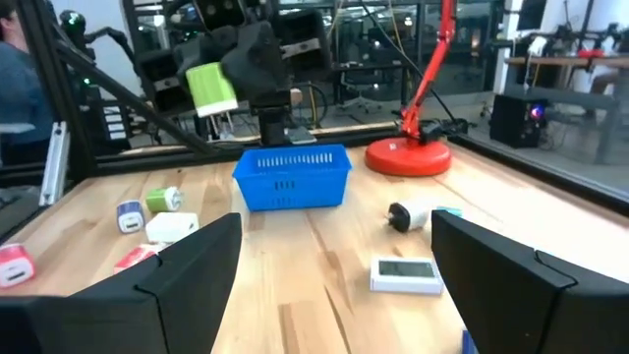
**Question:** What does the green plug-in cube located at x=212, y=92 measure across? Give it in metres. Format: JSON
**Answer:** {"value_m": 0.029}

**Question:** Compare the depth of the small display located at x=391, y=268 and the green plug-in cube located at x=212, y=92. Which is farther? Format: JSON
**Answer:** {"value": "small display"}

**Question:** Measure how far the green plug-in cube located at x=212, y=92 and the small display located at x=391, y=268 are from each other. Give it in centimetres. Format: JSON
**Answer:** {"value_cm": 21.1}

